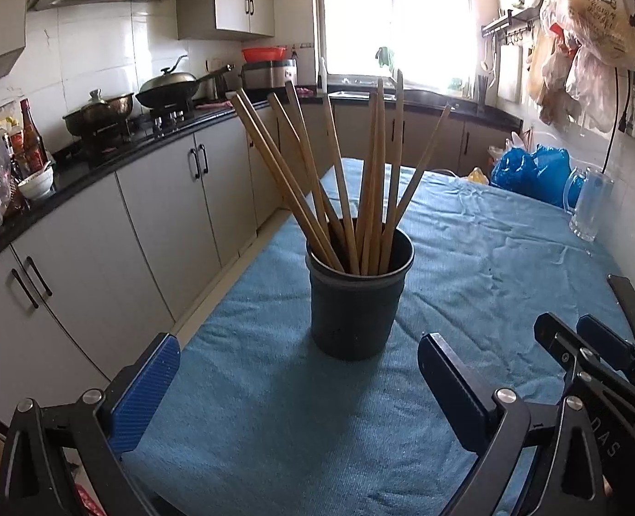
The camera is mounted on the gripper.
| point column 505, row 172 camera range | 0.75 metres |
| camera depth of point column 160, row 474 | 0.14 metres |
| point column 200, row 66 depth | 1.45 metres |
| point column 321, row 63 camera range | 1.74 metres |
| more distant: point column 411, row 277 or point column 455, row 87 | point column 455, row 87 |
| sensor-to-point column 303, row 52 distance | 1.71 metres |
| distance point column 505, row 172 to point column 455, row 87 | 1.30 metres |
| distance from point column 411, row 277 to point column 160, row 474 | 0.33 metres |
